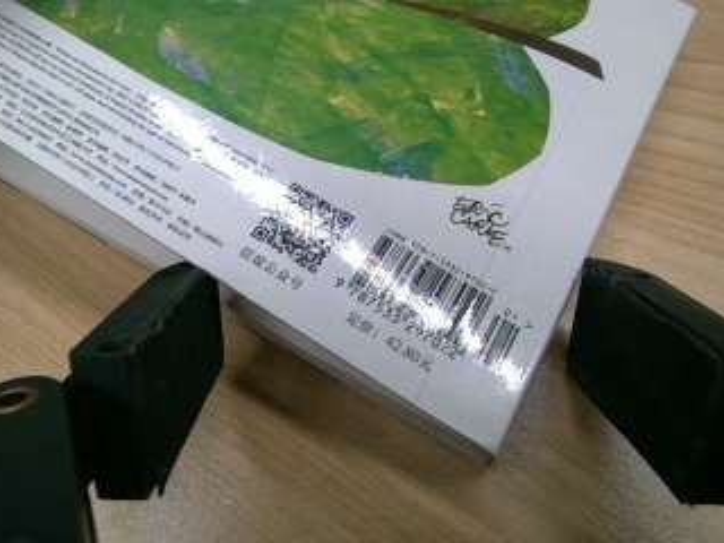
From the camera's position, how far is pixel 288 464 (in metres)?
0.095

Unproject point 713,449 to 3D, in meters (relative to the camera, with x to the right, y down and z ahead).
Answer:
(0.044, 0.022, 0.062)

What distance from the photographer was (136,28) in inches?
4.49

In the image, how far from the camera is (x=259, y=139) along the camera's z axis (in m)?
0.098

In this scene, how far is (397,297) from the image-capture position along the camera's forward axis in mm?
84

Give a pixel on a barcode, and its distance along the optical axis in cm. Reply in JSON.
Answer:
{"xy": [435, 297], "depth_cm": 8.4}

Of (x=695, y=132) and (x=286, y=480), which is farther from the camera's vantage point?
(x=695, y=132)

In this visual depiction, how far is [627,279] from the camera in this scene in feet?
0.256

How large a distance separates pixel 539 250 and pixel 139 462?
0.072 m

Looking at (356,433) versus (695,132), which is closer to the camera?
(356,433)

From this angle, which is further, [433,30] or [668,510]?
[433,30]

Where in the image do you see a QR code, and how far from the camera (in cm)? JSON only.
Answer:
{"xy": [302, 227], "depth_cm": 9.7}

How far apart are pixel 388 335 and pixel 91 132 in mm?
76

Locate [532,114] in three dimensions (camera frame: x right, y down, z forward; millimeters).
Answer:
(35, -32, 100)

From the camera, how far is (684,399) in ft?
0.211

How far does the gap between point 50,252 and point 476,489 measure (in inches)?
4.55

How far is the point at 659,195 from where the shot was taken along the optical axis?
0.118m

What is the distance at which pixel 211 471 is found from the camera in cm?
9.6

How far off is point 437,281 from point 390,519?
1.75 inches
